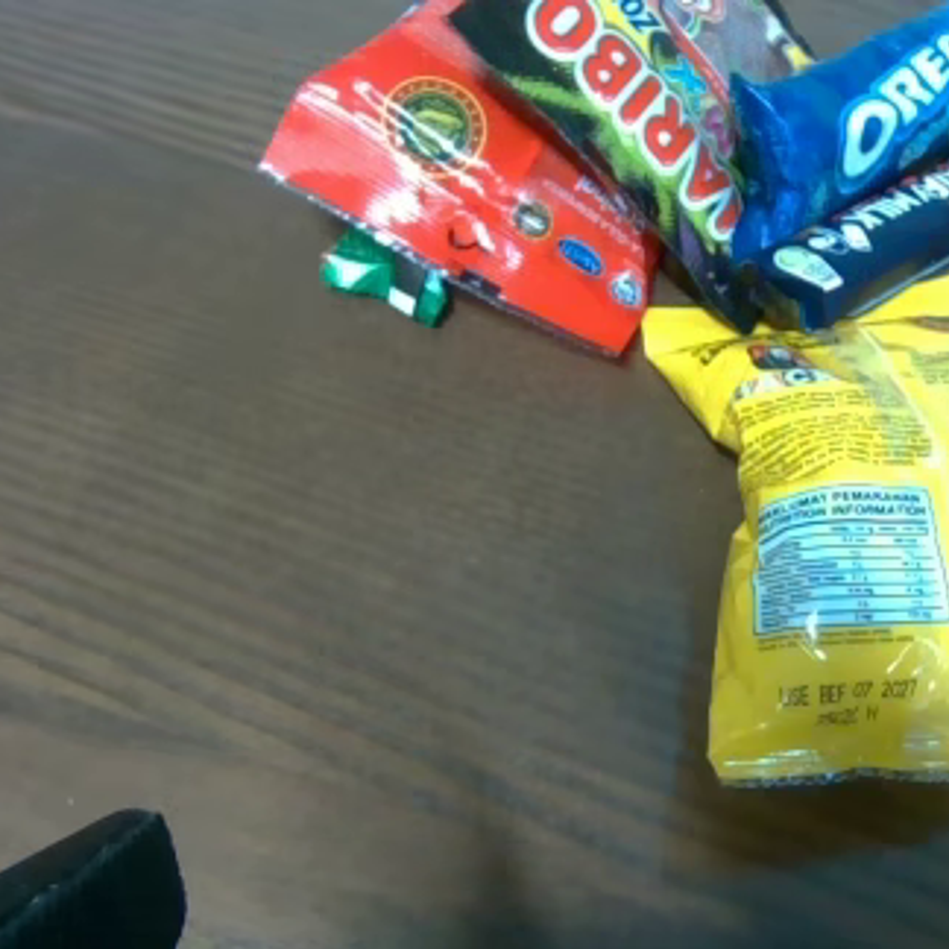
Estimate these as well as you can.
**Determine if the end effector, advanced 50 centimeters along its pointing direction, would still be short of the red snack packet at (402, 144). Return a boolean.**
False

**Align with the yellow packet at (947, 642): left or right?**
Right.

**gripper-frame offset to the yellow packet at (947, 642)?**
6.9 centimeters right, 3.3 centimeters down, 9.2 centimeters forward.

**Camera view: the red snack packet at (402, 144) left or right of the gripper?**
Left.

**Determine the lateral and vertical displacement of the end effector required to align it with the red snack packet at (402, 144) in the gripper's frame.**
5.7 centimeters left, 5.2 centimeters up.

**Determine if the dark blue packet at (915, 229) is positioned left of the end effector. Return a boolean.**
False

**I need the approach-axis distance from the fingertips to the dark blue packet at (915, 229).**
23.0 centimeters.

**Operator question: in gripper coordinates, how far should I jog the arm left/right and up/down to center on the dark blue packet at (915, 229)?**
9.4 centimeters right, 2.6 centimeters up.

